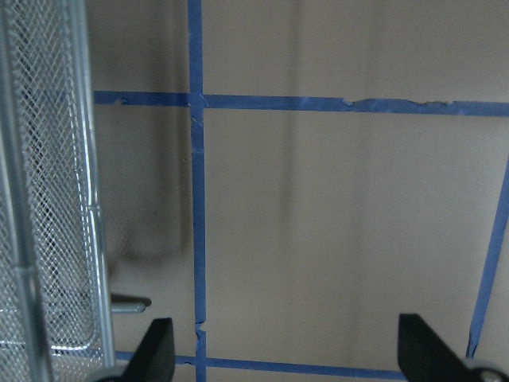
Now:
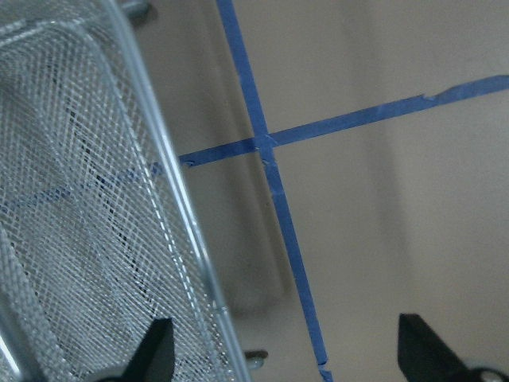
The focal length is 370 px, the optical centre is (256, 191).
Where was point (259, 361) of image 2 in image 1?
[141, 307]
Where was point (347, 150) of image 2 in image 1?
[268, 129]
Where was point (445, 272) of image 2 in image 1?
[325, 261]
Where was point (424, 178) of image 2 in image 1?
[326, 172]
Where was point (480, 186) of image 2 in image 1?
[370, 192]
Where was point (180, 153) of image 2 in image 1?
[116, 87]
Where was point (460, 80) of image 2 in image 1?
[375, 95]
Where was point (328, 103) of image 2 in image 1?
[262, 81]
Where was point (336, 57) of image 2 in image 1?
[278, 43]
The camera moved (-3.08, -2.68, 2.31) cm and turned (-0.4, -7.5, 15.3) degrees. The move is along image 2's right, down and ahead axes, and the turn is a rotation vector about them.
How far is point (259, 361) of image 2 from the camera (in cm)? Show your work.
Match in image 1: (141, 307)
Lens distortion: small
Corrected for the turn = (141, 307) rotated by (0.4, 7.5, -15.3) degrees = (225, 320)
Shift in y = 320 − 361 = -41 px
Pixels from centre = 320 − 191 = 129 px
Depth = (focal length × move down − pixels from centre × move ahead) ÷ shift = (370 × (-2.68) − 129 × 2.31) ÷ (-41) = (-991.6 − 297.99) ÷ (-41) = -1289.59 ÷ (-41) = 31.5 cm
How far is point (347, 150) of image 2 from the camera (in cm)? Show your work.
Match in image 1: (268, 129)
Lens distortion: small
Corrected for the turn = (268, 129) rotated by (0.4, 7.5, -15.3) degrees = (299, 118)
Shift in x = 299 − 347 = -48 px
Pixels from centre = 299 − 256 = 43 px
Depth = (focal length × move right − pixels from centre × move ahead) ÷ shift = (370 × (-3.08) − 43 × 2.31) ÷ (-48) = (-1139.6 − 99.33) ÷ (-48) = -1238.93 ÷ (-48) = 25.8 cm
